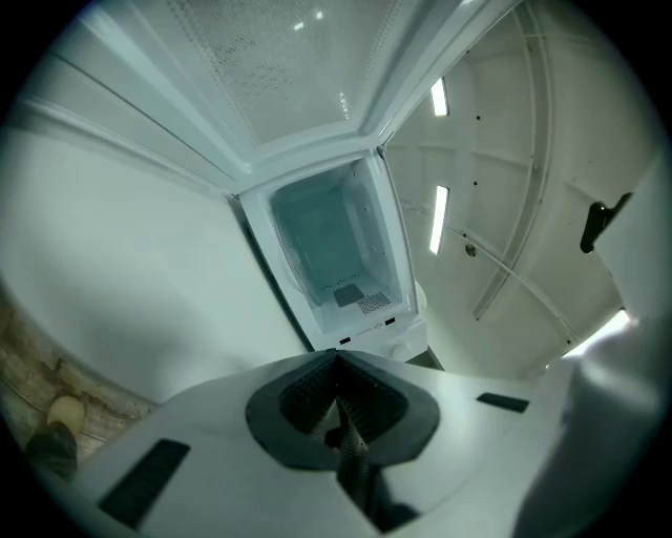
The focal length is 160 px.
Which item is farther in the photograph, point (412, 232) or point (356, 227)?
point (412, 232)

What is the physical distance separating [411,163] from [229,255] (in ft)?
13.55

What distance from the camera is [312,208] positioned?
1.500ft

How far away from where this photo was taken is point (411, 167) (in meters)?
3.04

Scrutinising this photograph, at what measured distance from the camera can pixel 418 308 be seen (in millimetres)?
309

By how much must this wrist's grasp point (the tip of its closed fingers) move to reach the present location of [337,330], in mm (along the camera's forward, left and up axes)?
(184, 4, -64)

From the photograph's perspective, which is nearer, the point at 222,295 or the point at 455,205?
the point at 222,295

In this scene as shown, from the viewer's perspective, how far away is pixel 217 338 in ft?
0.34

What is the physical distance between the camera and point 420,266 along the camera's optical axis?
3.57m

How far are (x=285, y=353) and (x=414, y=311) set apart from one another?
26.4cm

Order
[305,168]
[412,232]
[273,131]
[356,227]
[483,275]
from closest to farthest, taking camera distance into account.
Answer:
[273,131]
[305,168]
[356,227]
[483,275]
[412,232]

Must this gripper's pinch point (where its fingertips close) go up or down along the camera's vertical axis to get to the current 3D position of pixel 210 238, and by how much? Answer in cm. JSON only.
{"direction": "up", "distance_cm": 8.7}

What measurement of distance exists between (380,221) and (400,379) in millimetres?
250

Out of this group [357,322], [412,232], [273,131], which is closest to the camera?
[273,131]

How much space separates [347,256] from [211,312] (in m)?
0.44

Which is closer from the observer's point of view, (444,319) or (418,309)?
(418,309)

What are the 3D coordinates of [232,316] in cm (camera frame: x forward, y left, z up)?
(13.3, 9.9, -4.5)

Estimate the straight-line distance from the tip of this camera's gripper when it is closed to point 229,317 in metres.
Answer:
0.11

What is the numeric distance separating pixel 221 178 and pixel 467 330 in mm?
3730

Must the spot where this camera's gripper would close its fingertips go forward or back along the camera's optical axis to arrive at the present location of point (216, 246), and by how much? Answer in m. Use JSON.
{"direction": "forward", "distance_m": 0.039}

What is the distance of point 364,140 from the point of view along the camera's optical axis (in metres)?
0.17

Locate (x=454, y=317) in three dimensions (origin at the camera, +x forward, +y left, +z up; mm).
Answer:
(2700, -2395, -973)

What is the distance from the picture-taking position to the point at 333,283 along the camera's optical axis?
0.52 m

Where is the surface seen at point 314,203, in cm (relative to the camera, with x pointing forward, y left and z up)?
(45.3, 6.4, 20.0)

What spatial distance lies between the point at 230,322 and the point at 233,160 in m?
0.16

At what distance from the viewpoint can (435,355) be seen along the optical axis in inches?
104.08

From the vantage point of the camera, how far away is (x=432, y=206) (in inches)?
117.05
